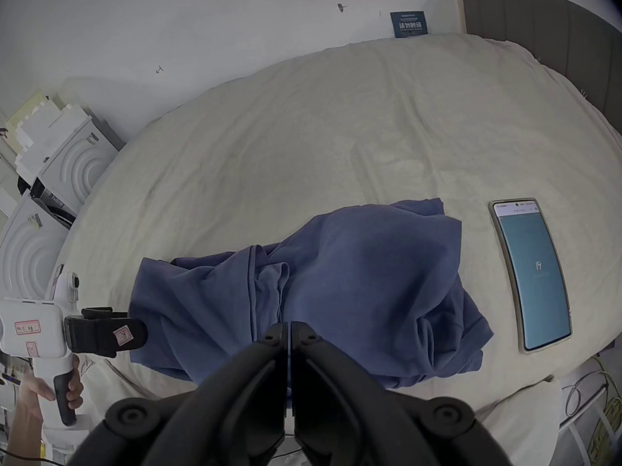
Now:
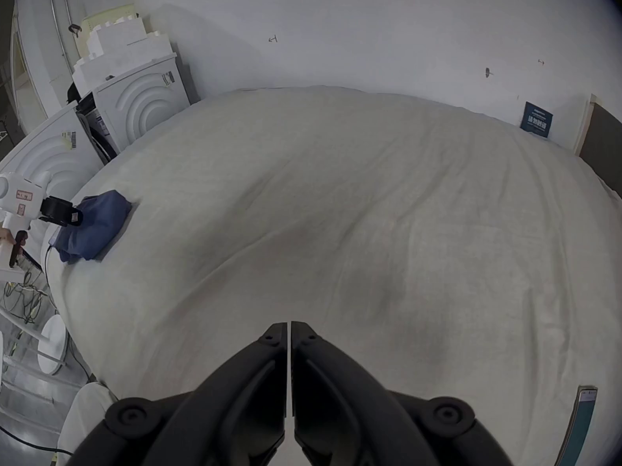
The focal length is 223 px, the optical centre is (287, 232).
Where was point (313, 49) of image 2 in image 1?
[192, 63]
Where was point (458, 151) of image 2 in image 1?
[301, 85]
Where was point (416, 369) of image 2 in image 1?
[244, 237]
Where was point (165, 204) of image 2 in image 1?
[111, 225]
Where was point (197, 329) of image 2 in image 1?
[132, 277]
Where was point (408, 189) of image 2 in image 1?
[247, 133]
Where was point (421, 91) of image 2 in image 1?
[291, 52]
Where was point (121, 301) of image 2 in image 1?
[96, 293]
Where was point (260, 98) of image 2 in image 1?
[164, 123]
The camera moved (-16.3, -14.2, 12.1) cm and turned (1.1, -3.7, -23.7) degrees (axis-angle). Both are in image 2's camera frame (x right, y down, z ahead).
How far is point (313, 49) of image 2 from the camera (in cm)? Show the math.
Same point in image 1: (192, 63)
Lens distortion: too large to triangulate
Estimated depth ≈ 79.3 cm
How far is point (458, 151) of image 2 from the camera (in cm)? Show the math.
Same point in image 1: (301, 85)
Lens distortion: too large to triangulate
Estimated depth ≈ 38.4 cm
